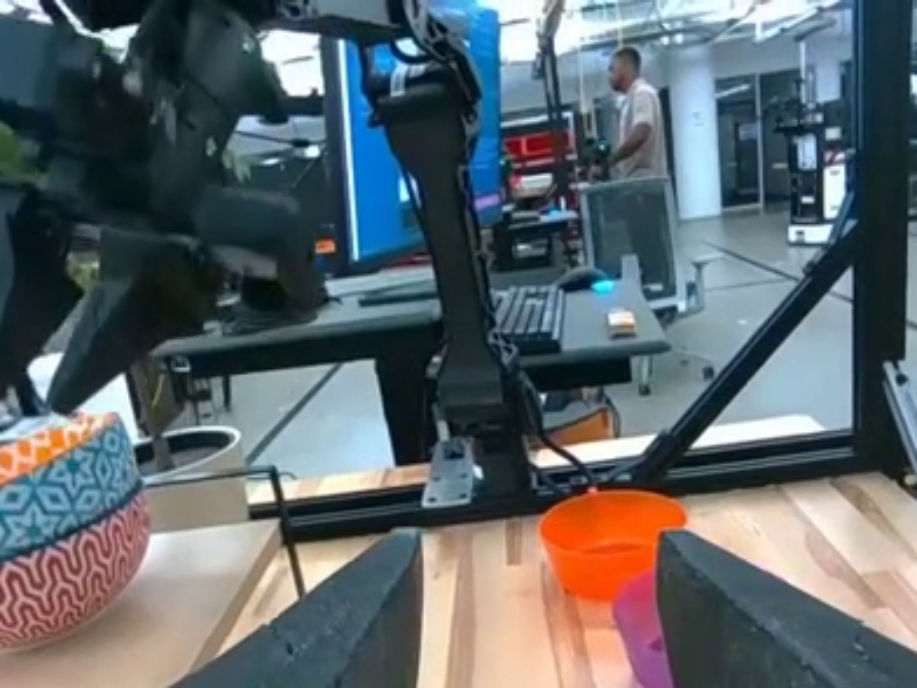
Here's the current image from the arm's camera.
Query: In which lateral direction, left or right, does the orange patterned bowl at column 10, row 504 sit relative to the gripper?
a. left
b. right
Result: a. left
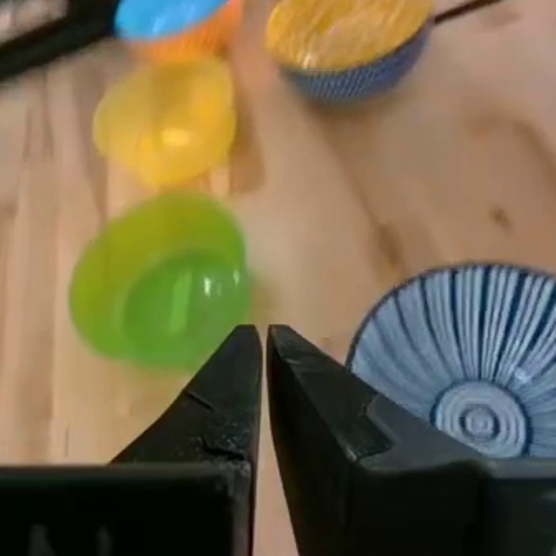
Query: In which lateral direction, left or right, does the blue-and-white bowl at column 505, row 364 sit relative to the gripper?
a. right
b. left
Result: a. right
